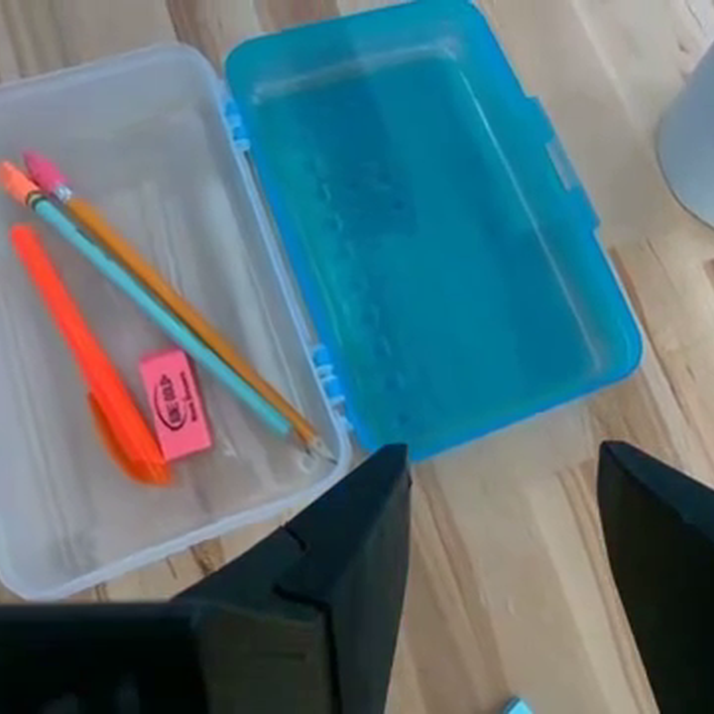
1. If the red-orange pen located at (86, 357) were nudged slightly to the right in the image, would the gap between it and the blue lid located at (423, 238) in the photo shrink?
yes
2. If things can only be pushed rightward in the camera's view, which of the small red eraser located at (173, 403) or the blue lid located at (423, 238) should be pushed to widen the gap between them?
the blue lid
